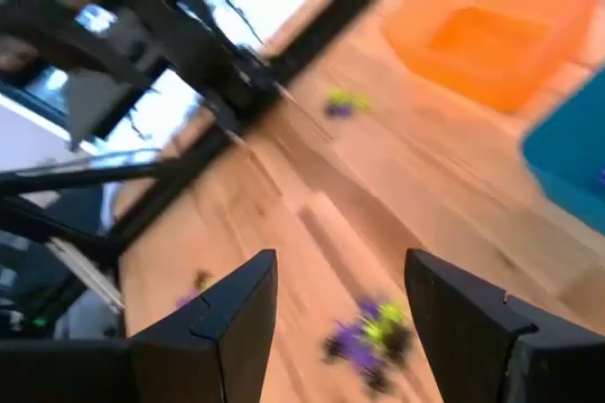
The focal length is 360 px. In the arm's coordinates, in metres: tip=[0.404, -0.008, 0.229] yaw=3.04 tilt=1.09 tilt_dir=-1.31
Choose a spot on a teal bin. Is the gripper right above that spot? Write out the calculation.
Teal bin: pixel (598, 139)
Spot straight below the gripper: (506, 376)
Offset right in the picture ≈ 0.123 m
Offset up in the picture ≈ 0.170 m
Picture right, in the arm's axes = (cos(yaw), sin(yaw)) = (cos(3.04), sin(3.04)) = (-0.995, 0.101)
Picture up, in the arm's axes = (-sin(yaw), cos(yaw)) = (-0.101, -0.995)
Move = offset right × picture right + offset up × picture up = 0.123 × (-0.995, 0.101) + 0.170 × (-0.101, -0.995) = (-0.140, -0.157) m
New position = tip + move = (0.404, -0.008) + (-0.140, -0.157) = (0.264, -0.165) m
Distance to move = √((-0.140)² + (-0.157)²) = 0.210 m
Lined up (within 0.02 m)? 0.210 ≥ 0.02, so no
